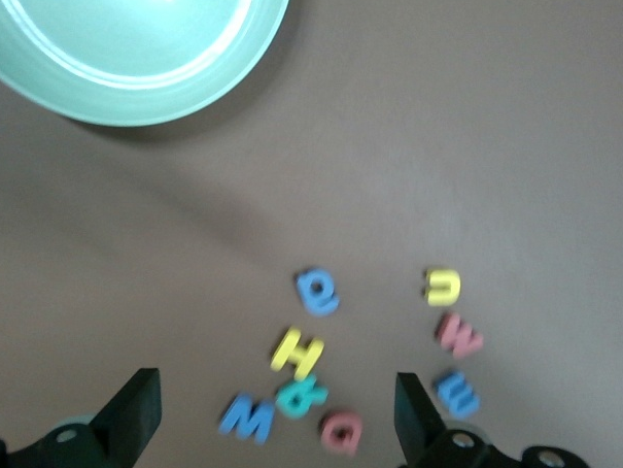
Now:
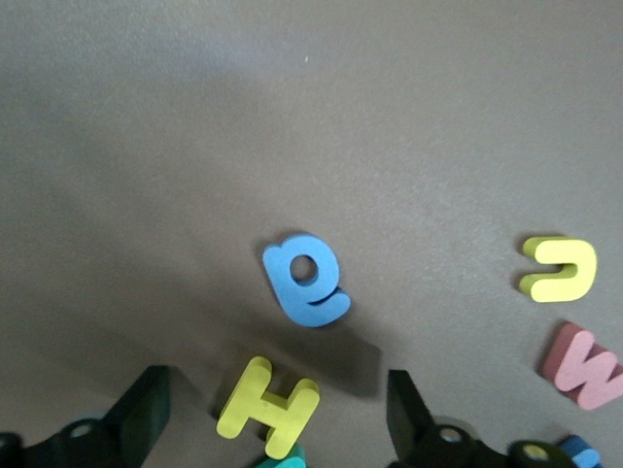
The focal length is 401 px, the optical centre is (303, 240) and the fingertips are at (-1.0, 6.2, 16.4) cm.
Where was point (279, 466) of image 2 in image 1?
[300, 384]
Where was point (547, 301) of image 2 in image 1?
[436, 305]
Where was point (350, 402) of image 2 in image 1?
[339, 351]
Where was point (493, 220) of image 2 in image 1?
[410, 260]
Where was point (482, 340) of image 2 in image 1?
[405, 323]
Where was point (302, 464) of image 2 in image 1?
[313, 382]
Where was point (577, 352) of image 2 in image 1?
[451, 327]
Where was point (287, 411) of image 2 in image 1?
[306, 355]
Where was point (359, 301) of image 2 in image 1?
[343, 302]
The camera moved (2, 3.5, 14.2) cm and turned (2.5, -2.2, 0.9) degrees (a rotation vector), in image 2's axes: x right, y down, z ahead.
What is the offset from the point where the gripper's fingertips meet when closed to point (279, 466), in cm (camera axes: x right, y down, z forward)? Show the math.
In image 1: (300, 384)
Lens distortion: small
Without the rotation = (300, 384) rotated by (-2.5, 2.2, -0.9) degrees = (318, 404)
Parallax in y = 404 - 466 = -62 px
Pixels from centre = 404 - 240 = 164 px
Depth = (focal length · move down - pixels from centre · move ahead) / parallax = (401 · 3.5 - 164 · 14.2) / (-62) = (1403.5 - 2328.8) / (-62) = -925.3 / (-62) = 14.9 cm
Right of the camera = (x - centre x) · depth / focal length = (279 - 303) · 14.9 / 401 = -0.9 cm
Down from the camera = (y - centre y) · depth / focal length = (466 - 240) · 14.9 / 401 = 8.4 cm
Offset = (right, down, depth) - fingertips = (-0.9, 8.4, 14.9) - (-1.0, 6.2, 16.4) = (0.1, 2.2, -1.5) cm
Between the fingers? no
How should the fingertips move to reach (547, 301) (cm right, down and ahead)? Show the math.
In image 1: (436, 305)
Lens distortion: small
Without the rotation = (436, 305) rotated by (-2.5, 2.2, -0.9) degrees = (456, 322)
Parallax in x = 456 - 547 = -91 px
Pixels from centre = 456 - 303 = 153 px
Depth = (focal length · move right - pixels from centre · move ahead) / parallax = (401 · 2 - 153 · 14.2) / (-91) = (802 - 2172.6) / (-91) = -1370.6 / (-91) = 15.1 cm
Right of the camera = (x - centre x) · depth / focal length = (547 - 303) · 15.1 / 401 = 9.2 cm
Down from the camera = (y - centre y) · depth / focal length = (301 - 240) · 15.1 / 401 = 2.3 cm
Offset = (right, down, depth) - fingertips = (9.2, 2.3, 15.1) - (-1.0, 6.2, 16.4) = (10.2, -3.9, -1.3) cm
Between the fingers? no
